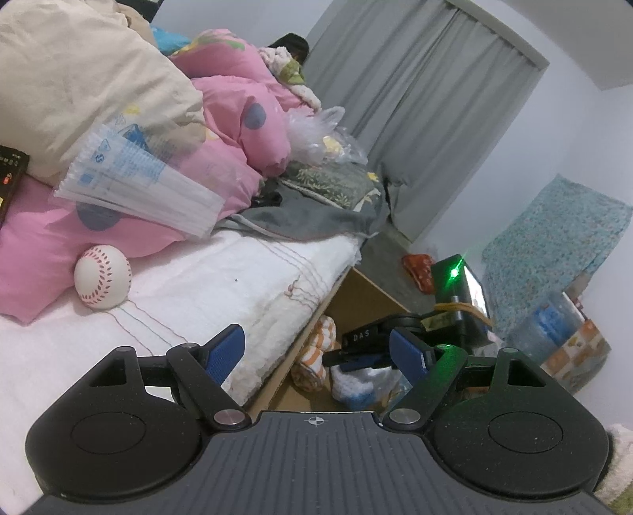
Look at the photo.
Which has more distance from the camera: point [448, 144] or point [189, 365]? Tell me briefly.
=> Given point [189, 365] and point [448, 144], the farther one from the lens is point [448, 144].
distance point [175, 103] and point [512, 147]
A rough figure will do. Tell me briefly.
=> As the crow flies, point [175, 103] to point [512, 147] is 2.66 m.
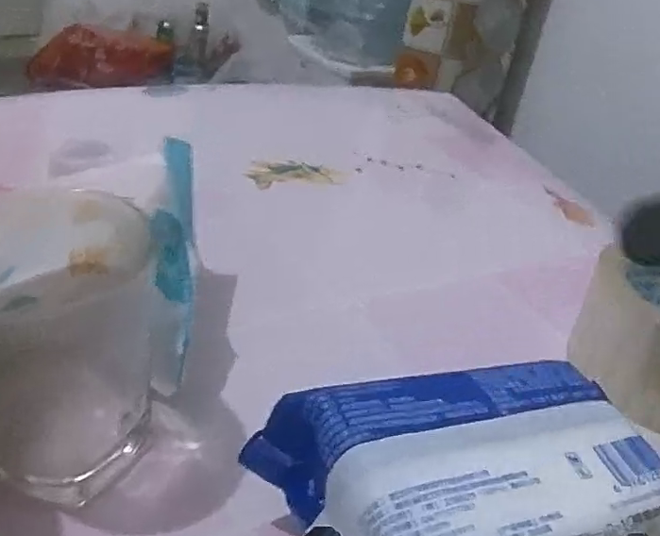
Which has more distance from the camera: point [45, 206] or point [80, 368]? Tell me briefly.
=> Given point [80, 368] and point [45, 206], the farther one from the lens is point [45, 206].
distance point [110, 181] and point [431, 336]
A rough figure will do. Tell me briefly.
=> As the crow flies, point [110, 181] to point [431, 336] is 0.16 m.
